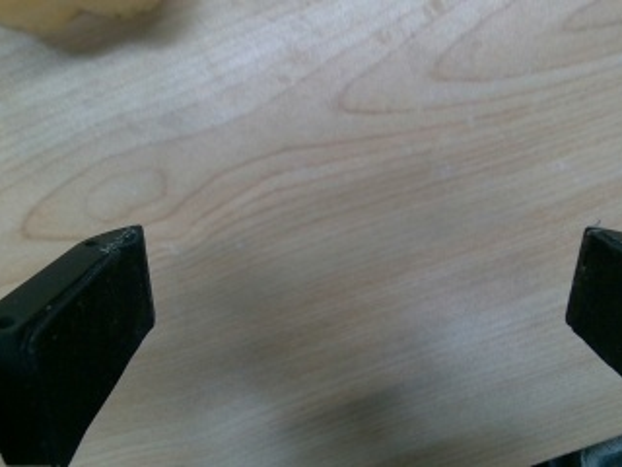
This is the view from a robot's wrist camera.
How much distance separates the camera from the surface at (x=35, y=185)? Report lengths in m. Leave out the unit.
0.119
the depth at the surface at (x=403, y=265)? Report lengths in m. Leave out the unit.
0.123
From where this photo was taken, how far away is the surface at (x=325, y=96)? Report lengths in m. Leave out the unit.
0.117
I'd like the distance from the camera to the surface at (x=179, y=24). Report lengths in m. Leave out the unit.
0.114
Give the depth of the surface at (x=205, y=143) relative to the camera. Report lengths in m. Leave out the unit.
0.118
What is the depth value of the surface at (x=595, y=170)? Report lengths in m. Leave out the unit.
0.120
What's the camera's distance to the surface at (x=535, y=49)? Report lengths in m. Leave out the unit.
0.116
